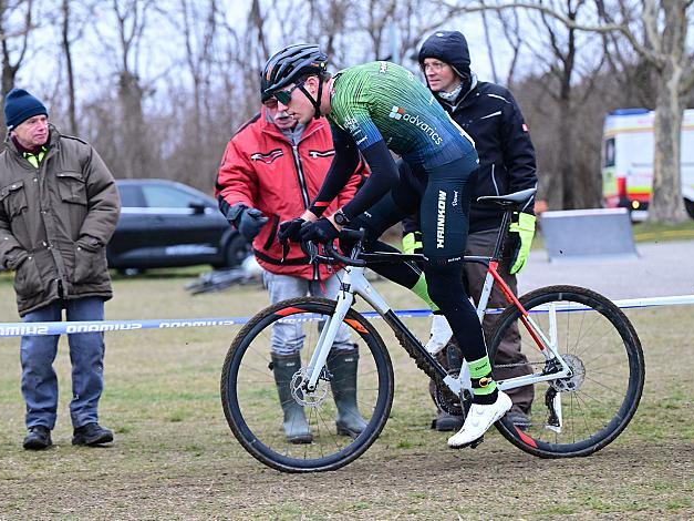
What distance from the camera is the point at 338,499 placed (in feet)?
16.4

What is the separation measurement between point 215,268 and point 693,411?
1640 centimetres

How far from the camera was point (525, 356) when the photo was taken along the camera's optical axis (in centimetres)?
609

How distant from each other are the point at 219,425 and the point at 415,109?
2.80m

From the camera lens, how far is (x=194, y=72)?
131 ft

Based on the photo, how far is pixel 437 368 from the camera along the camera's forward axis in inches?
223

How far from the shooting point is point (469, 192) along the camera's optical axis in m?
5.48

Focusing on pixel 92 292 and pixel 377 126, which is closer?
pixel 377 126

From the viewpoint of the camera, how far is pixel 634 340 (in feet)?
19.3

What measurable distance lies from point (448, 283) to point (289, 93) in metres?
1.14

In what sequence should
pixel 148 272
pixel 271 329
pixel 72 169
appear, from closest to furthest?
pixel 271 329, pixel 72 169, pixel 148 272

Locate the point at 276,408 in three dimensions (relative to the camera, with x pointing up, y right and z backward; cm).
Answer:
(-92, -44, -731)

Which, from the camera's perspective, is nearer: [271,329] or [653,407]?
[271,329]

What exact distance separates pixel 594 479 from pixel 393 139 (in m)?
1.78

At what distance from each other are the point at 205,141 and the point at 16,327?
1264 inches

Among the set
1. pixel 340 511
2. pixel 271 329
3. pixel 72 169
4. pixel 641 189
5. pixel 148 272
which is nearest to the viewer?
pixel 340 511

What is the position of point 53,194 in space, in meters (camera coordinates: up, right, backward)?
(0.37, -1.67, -6.63)

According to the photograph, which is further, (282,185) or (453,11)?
(453,11)

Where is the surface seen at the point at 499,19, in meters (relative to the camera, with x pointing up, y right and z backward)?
(8.51, 5.40, -41.46)

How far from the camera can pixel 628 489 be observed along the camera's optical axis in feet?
16.4

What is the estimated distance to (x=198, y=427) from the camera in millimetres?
7172

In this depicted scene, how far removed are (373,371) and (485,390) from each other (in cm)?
55

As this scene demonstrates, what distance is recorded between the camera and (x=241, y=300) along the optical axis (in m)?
16.4
